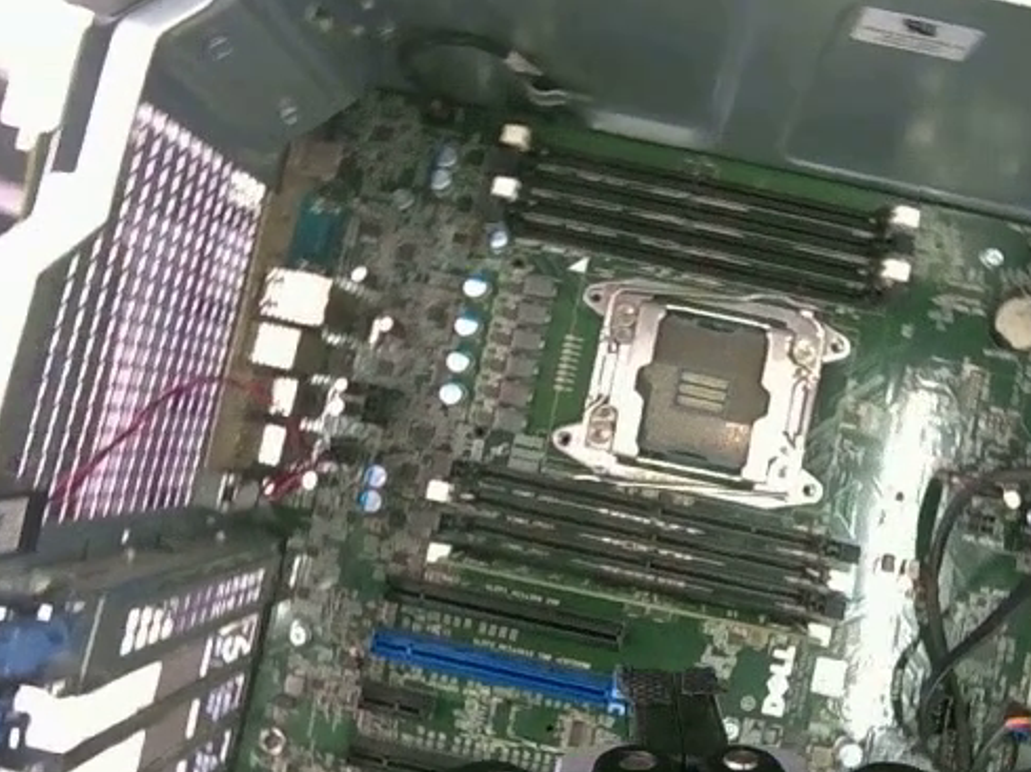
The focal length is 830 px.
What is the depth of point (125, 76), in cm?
19.1
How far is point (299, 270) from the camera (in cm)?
31.4
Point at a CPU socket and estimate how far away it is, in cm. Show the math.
Pixel: (705, 377)
Edges: (594, 372), (811, 413)
Apparent size = √((811 - 594)² + (413 - 372)²) = 221 px
True size ≈ 8.5 cm
Depth = focal length × true size / apparent size = 830 × 8.5 / 221 = 31.9 cm
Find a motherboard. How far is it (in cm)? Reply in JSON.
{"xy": [649, 404], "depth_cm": 31.9}
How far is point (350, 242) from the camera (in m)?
0.33
